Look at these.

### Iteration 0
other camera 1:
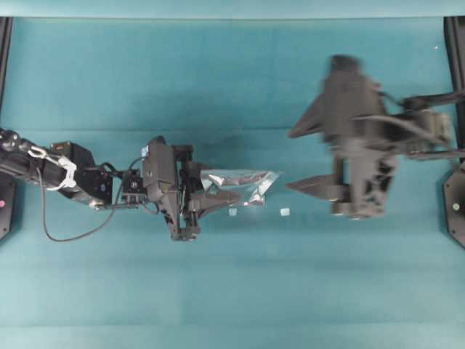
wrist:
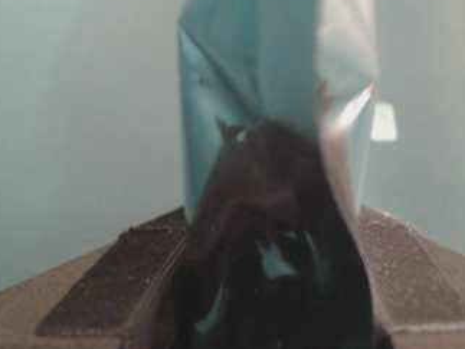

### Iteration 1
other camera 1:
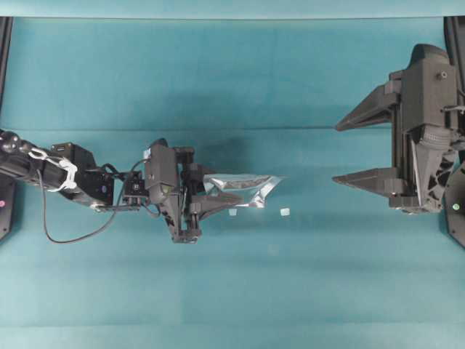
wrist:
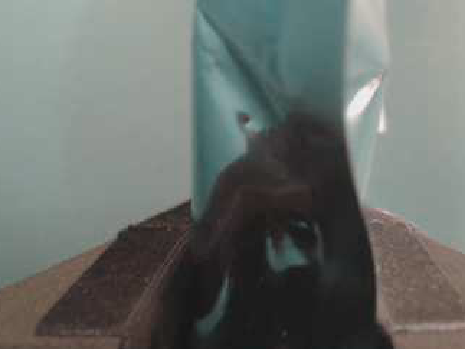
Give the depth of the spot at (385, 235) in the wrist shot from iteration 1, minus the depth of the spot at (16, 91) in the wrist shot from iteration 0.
-6.7 centimetres
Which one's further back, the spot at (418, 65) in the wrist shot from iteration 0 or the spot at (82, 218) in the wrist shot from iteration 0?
the spot at (418, 65) in the wrist shot from iteration 0
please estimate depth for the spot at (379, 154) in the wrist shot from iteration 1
about 19.1 centimetres
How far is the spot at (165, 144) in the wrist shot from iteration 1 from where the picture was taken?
about 18.7 centimetres
